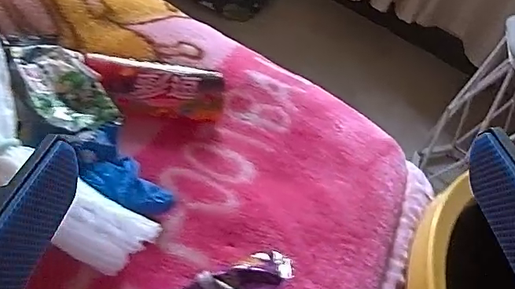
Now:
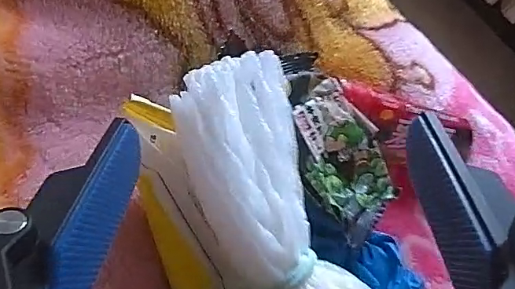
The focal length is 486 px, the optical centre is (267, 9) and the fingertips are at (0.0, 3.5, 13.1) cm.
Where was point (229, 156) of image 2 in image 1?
out of view
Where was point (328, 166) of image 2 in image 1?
[56, 102]
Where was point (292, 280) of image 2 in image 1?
out of view
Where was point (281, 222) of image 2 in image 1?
out of view
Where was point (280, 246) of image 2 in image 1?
out of view
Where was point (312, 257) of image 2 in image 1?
[13, 141]
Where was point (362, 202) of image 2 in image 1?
[85, 124]
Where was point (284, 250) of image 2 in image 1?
out of view
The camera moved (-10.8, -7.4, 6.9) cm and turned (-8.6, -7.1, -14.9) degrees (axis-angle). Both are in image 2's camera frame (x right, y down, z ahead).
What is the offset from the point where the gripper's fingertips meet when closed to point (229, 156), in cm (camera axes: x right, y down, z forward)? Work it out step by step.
Same point in image 1: out of view, so can't triangulate
Depth by eye ~ 12.9 cm
Right of the camera ~ -1.1 cm
Down from the camera ~ 4.1 cm
From the fingertips = (right, down, depth) - fingertips = (-1.1, 4.1, 12.9) - (0.0, 3.5, 13.1) = (-1.1, 0.6, -0.2) cm
Between the fingers? yes
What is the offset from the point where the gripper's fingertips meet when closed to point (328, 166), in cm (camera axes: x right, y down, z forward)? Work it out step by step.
Same point in image 1: (56, 102)
Lens distortion: too large to triangulate
Depth by eye ~ 17.8 cm
Right of the camera ~ 2.3 cm
Down from the camera ~ 6.0 cm
From the fingertips = (right, down, depth) - fingertips = (2.3, 6.0, 17.8) - (0.0, 3.5, 13.1) = (2.3, 2.5, 4.7) cm
Between the fingers? no
